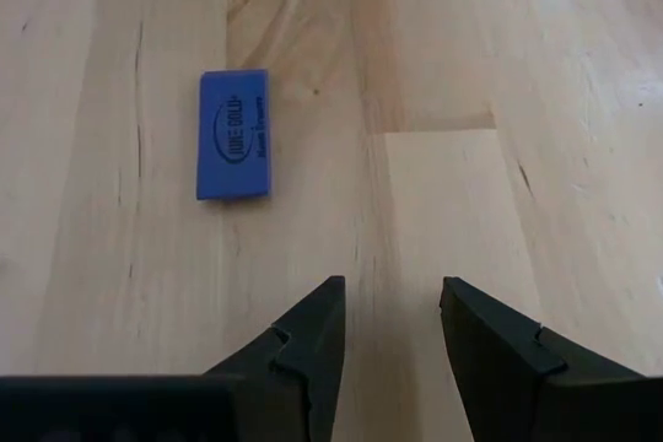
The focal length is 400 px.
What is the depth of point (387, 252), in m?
0.120
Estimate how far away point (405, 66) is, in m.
0.146
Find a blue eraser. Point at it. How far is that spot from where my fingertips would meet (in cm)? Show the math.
Where the fingertips would meet: at (399, 291), depth ≈ 10.9 cm
Blue eraser: at (233, 158), depth ≈ 11.9 cm
Forward = object depth - fingertip depth = 11.9 - 10.9 = 1.0 cm
Right of the fingertips ≈ -4.8 cm
Down from the fingertips ≈ -3.8 cm
Straight-line distance = √(forward² + right² + down²) = √(1.0² + (-4.8)² + (-3.8)²) = 6.2 cm
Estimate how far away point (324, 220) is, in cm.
12.2
